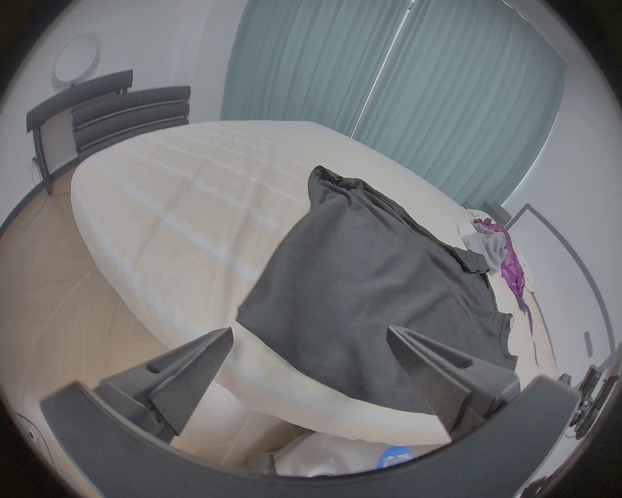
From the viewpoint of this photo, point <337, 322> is 15 cm away.
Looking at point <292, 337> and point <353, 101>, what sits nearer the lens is point <292, 337>.
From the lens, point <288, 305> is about 14 cm away.
